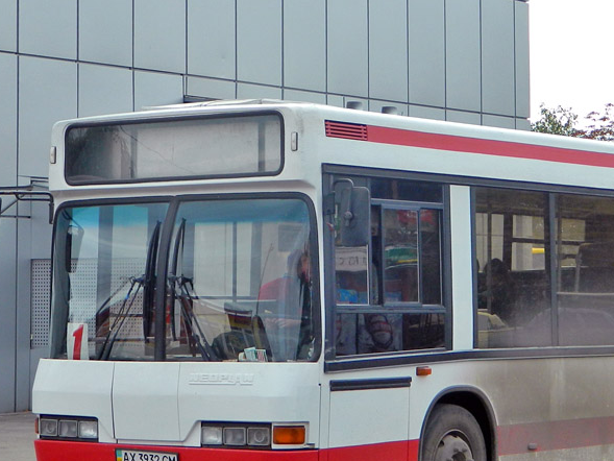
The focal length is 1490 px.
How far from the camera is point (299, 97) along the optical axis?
2247 cm

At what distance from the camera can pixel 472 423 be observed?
9.95 m

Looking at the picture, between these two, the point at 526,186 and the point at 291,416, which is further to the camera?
the point at 526,186

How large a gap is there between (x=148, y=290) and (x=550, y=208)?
318 centimetres

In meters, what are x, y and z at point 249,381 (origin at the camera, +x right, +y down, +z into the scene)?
(-0.33, 0.88, 8.80)

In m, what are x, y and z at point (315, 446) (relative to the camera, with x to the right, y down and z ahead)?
(0.05, 1.26, 8.74)

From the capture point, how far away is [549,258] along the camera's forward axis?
35.0 ft

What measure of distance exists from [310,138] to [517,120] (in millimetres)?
17553

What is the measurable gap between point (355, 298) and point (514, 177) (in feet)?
6.44

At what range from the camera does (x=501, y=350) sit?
401 inches

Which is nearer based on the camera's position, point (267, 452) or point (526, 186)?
point (267, 452)

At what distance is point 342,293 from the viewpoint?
902cm

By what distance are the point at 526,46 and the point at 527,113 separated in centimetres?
121

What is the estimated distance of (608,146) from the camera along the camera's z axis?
455 inches

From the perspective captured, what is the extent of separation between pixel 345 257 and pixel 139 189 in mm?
1438

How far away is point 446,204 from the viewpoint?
9.92m

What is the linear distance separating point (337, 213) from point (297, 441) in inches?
53.9

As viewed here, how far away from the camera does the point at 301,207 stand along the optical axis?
8940 millimetres

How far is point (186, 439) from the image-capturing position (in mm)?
8985

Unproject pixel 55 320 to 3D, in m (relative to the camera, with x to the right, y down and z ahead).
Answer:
(-1.61, 0.58, 9.70)

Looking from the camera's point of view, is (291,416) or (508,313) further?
(508,313)
